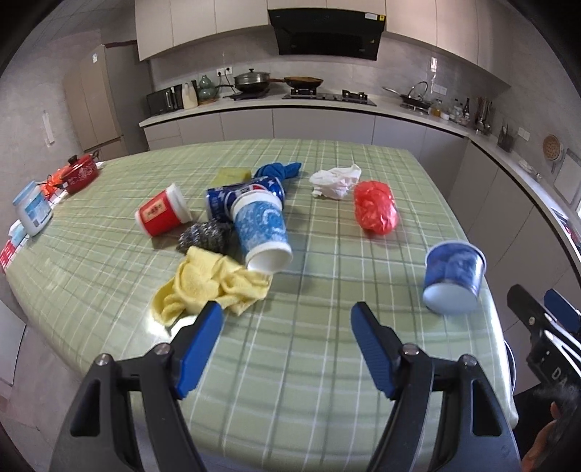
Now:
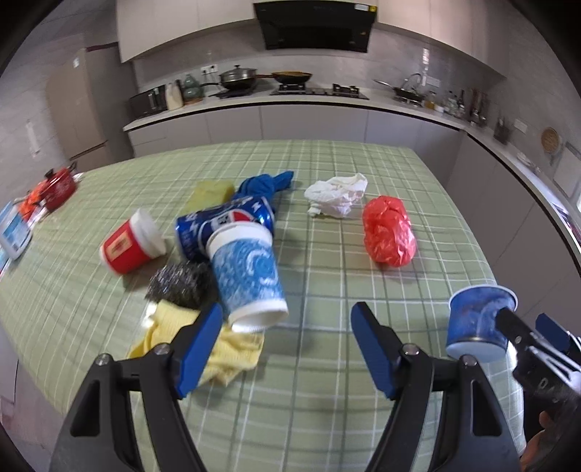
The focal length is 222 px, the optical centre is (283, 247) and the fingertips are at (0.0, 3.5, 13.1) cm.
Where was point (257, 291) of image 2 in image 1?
[269, 235]
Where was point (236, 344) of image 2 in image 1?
[250, 279]
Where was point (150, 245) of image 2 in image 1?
[182, 211]
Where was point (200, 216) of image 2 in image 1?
[226, 188]
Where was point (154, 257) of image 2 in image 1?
[183, 222]
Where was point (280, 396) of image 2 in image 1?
[283, 325]
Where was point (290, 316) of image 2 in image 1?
[293, 263]
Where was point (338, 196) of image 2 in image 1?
[336, 181]
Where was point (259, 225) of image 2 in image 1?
[273, 195]
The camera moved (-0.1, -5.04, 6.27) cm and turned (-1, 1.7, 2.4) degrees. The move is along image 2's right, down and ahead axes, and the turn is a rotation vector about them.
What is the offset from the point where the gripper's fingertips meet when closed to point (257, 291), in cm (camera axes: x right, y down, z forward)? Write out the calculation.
Match in image 1: (269, 235)
Lens distortion: small
Corrected for the turn = (269, 235) rotated by (1, -1.7, -2.4) degrees = (262, 232)
Parallax in y = 232 - 291 = -59 px
Pixels from centre = 232 - 247 = -15 px
Depth = (focal length * move down - pixels from centre * move ahead) / parallax = (222 * (-5.04) - (-15) * 6.27) / (-59) = (-1118.88 - (-94.05)) / (-59) = -1024.83 / (-59) = 17.4 cm
Right of the camera = (x - centre x) * depth / focal length = (257 - 283) * 17.4 / 222 = -2.0 cm
Down from the camera = (y - centre y) * depth / focal length = (291 - 247) * 17.4 / 222 = 3.4 cm
Offset = (right, down, depth) - fingertips = (-2.0, 3.4, 17.4) - (0.0, 3.5, 13.1) = (-2.0, -0.1, 4.3) cm
Would closing now pinch that exact spot? no
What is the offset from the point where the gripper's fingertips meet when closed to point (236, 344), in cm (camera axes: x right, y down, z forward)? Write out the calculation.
Match in image 1: (250, 279)
Lens distortion: too large to triangulate
Estimated depth: about 17.2 cm
Right of the camera: about -3.9 cm
Down from the camera: about 8.1 cm
Offset = (right, down, depth) - fingertips = (-3.9, 8.1, 17.2) - (0.0, 3.5, 13.1) = (-3.9, 4.6, 4.1) cm
Would closing now pinch that exact spot? no
